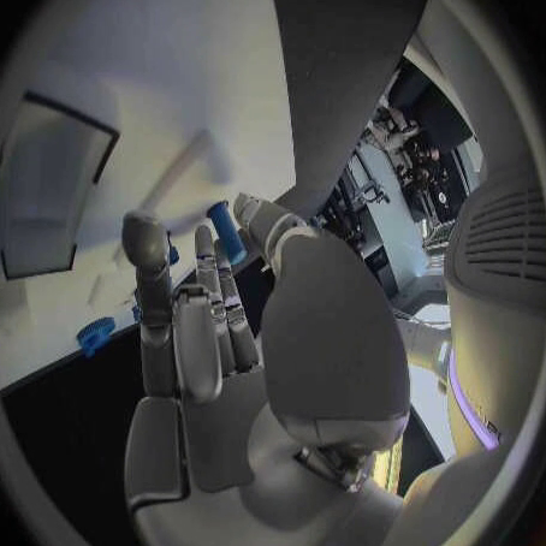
Going by depth from the camera, is the surface at (282, 183) the nearer one relative to the small blue plastic peg @ (226, 229)? Answer in JSON.
=> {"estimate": false}
Say how much deeper the surface at (191, 274) sits than the surface at (172, 176). (Unit: mm) Answer in JSON.
=> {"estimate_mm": 193}
At what distance from the camera does the surface at (395, 260) appear (mm)? Answer in JSON.
=> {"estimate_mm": 2397}
What's the camera's distance to the surface at (162, 159) (mm)? Answer in JSON.
=> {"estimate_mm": 64}
how about the surface at (173, 123), is it farther than 90 millimeters from the camera
Answer in JSON.
=> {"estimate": false}
What distance is the surface at (132, 199) from the camera at (mm)? Answer in JSON.
=> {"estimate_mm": 66}
